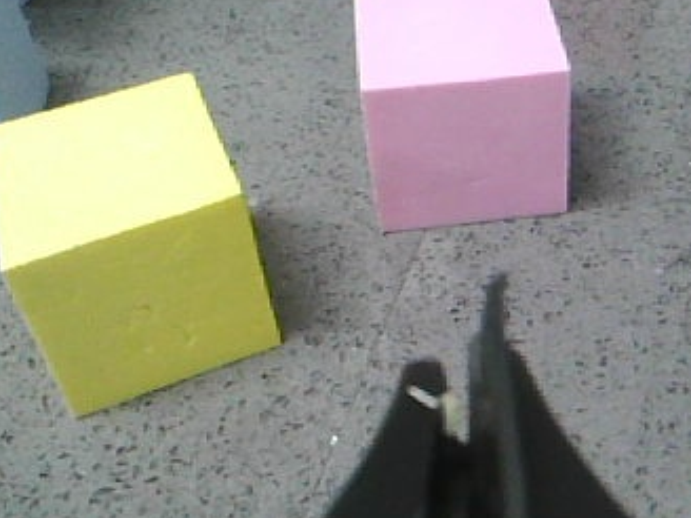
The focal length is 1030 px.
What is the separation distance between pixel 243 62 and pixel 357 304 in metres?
0.141

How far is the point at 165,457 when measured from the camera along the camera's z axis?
0.293 metres

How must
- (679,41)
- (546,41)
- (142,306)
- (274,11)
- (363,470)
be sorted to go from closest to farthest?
(363,470)
(142,306)
(546,41)
(679,41)
(274,11)

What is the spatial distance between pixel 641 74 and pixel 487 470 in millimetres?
319

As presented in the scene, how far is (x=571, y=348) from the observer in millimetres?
300

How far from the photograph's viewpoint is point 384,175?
0.322m

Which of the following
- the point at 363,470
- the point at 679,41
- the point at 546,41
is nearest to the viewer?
the point at 363,470

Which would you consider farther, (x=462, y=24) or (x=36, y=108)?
(x=36, y=108)

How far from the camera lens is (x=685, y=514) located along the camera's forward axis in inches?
10.27

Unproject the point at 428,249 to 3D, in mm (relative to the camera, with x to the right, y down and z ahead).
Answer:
(27, -3, 333)

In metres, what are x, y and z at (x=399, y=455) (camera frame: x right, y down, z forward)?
(0.005, 0.017, 0.093)

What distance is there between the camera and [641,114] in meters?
0.367

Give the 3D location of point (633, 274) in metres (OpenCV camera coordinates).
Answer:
(0.089, 0.005, 0.316)

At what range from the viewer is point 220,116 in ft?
1.291

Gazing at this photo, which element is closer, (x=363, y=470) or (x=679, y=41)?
(x=363, y=470)

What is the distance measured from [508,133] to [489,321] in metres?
0.197

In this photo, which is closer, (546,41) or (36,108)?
(546,41)

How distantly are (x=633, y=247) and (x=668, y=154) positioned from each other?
0.048 meters

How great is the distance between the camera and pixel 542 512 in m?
0.082

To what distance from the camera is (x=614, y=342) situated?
30.0 centimetres

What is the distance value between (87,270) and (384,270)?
3.80 inches

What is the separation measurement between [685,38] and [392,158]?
0.155 meters

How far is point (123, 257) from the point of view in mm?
272
